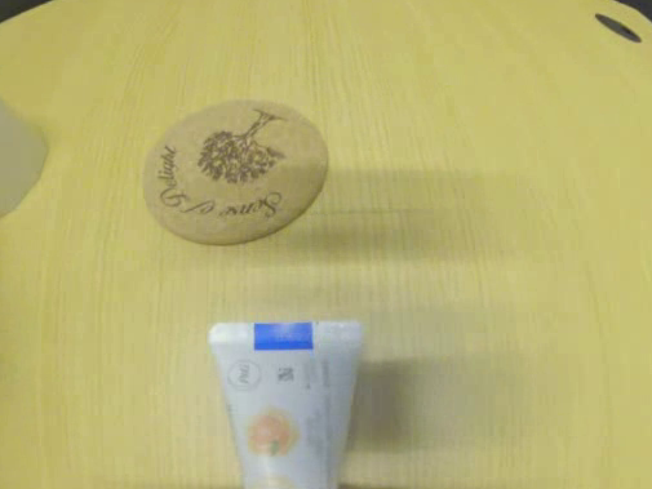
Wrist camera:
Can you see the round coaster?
yes
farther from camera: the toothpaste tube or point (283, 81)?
point (283, 81)
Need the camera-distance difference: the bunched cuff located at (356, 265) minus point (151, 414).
not visible
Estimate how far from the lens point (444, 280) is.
179 millimeters
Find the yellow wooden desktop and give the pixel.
(560, 310)
